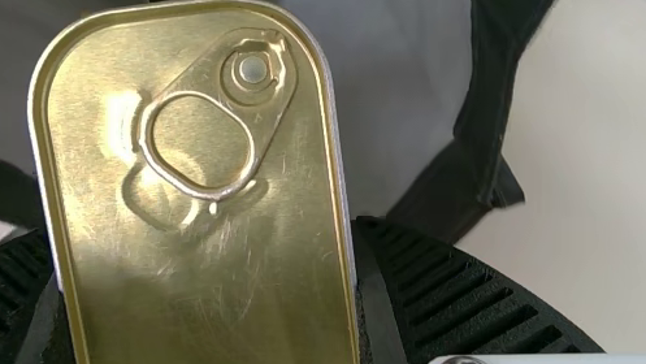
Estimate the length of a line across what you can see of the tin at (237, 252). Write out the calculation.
Real span ≈ 5.2 cm
Endpoints: (59, 275), (349, 238)
Apparent span = sqrt((349 - 59)^2 + (275 - 238)^2) = 292 px
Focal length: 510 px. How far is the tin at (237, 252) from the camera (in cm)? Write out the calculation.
Distance = focal length * real span / apparent span = 510 * 5.2 / 292 = 9.1 cm
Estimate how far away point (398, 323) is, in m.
0.082
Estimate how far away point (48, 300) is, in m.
0.088
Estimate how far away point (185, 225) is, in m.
0.092
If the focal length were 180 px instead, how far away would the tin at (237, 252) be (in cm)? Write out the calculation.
Distance = focal length * real span / apparent span = 180 * 5.2 / 292 = 3.2 cm
